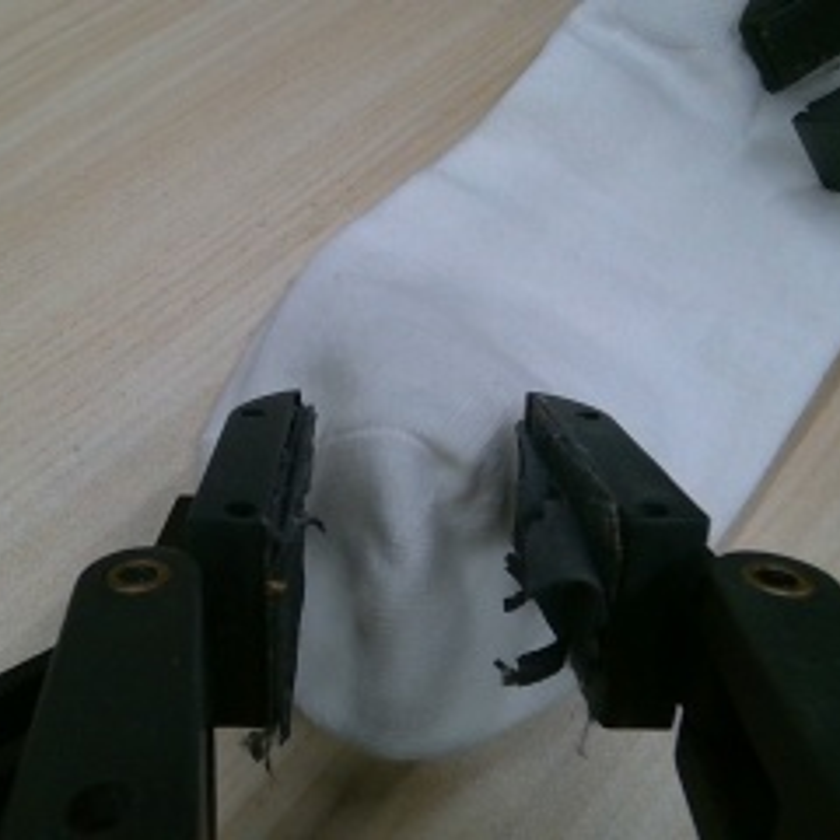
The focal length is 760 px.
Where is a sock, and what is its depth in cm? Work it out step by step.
Location: (621, 264)
Edges: (420, 174), (751, 491)
Size in pixels = sqrt((751 - 420)^2 + (491 - 174)^2) = 458 px
Actual size: about 8.3 cm
Distance from the camera = focal length * actual size / size in pixels = 760 * 8.3 / 458 = 13.8 cm
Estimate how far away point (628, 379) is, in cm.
12.7
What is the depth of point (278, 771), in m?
0.105
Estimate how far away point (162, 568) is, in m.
0.067
